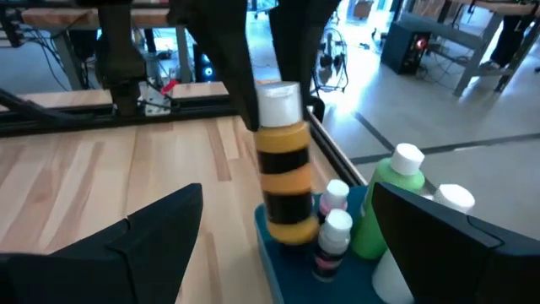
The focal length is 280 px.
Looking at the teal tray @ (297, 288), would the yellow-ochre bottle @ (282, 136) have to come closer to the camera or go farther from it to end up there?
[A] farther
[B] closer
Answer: [A]
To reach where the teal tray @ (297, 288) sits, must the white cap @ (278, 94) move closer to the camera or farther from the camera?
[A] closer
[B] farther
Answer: [B]
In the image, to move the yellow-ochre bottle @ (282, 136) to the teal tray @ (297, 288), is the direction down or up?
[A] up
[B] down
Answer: [B]
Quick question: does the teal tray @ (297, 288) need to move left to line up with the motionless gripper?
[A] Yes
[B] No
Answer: [A]
